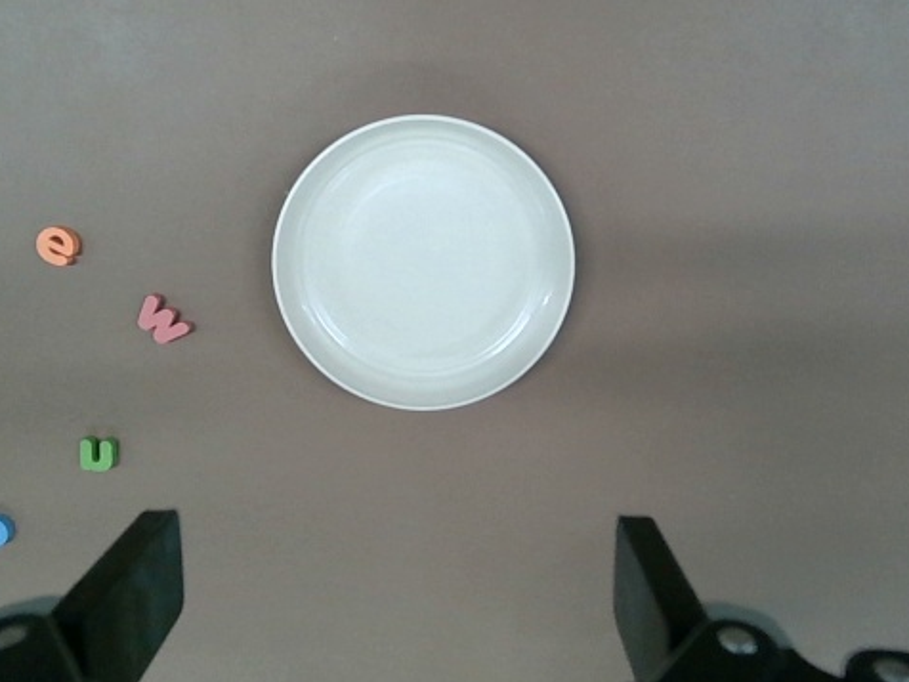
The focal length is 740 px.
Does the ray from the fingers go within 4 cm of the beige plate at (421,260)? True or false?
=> True
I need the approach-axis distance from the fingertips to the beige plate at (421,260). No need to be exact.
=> Around 35 cm to go.
